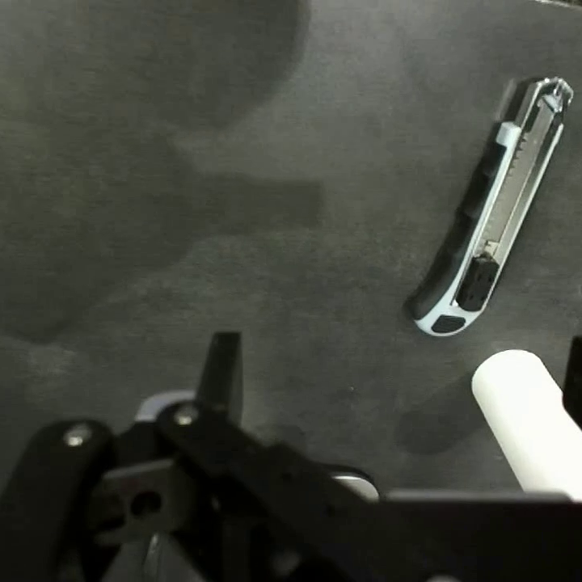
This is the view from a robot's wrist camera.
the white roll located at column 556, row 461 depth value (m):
0.33
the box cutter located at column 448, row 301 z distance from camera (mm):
366
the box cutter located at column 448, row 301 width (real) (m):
0.04
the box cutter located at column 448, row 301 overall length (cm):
16
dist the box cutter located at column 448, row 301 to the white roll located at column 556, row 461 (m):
0.11
